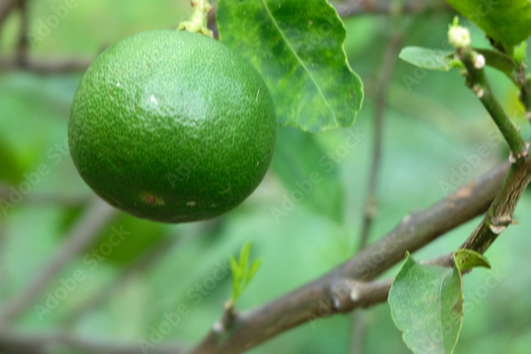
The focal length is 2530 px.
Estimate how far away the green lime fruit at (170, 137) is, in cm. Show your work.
Edges: (66, 129), (275, 128)
True size ≈ 4.7 cm
Apparent size = √((275 − 66)² + (129 − 128)²) = 209 px
Distance = focal length × true size / apparent size = 2530 × 4.7 / 209 = 56.9 cm
